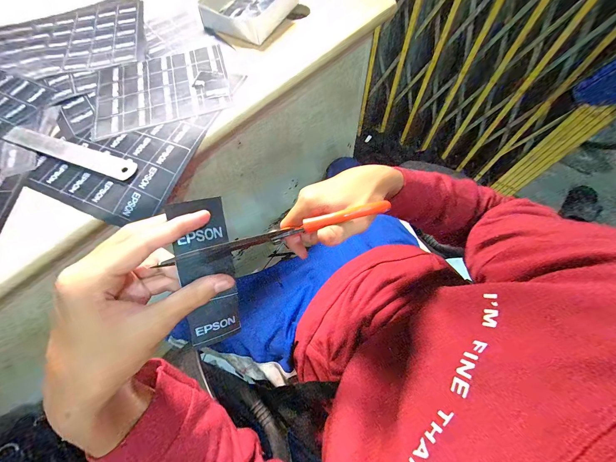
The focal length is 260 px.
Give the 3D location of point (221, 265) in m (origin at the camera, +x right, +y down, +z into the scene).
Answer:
(-0.068, 0.027, 0.204)

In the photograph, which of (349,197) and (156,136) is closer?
(349,197)

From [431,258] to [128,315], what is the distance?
0.430 metres

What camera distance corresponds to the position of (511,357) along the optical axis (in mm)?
174

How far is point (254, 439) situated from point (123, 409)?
184 millimetres

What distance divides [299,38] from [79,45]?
0.398 metres

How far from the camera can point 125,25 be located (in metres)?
0.491

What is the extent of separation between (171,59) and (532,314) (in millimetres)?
583

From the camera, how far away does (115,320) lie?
0.158 m

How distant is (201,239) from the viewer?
0.194 metres

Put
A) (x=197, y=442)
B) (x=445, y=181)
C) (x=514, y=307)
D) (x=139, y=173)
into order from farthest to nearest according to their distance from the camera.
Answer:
(x=139, y=173), (x=445, y=181), (x=197, y=442), (x=514, y=307)

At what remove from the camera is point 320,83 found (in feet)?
1.628

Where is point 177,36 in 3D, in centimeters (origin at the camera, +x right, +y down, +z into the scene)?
(-24.1, -36.0, 47.8)

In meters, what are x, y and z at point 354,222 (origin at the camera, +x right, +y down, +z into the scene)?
(0.042, -0.008, 0.233)

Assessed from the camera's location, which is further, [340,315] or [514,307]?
[340,315]

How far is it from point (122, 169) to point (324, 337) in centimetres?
37.1

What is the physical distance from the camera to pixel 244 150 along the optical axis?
18.74 inches

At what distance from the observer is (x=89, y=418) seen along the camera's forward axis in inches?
6.22

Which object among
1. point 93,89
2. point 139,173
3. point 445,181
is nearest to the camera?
point 445,181

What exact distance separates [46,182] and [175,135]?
0.174 metres

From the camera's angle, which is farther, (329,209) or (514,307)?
(329,209)

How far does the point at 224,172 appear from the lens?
0.469m

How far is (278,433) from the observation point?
0.478 metres
